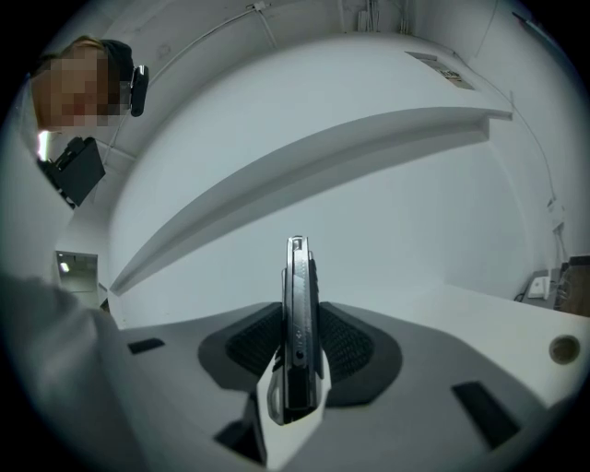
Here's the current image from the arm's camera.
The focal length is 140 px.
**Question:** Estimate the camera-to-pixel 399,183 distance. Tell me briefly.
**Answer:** 19.6 in from the camera.

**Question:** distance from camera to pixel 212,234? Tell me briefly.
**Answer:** It's 27.2 in away.

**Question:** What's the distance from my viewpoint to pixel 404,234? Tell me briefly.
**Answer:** About 18.7 in.

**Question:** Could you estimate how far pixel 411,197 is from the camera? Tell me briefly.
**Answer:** Pixel 411,197 sits about 18.9 in away.

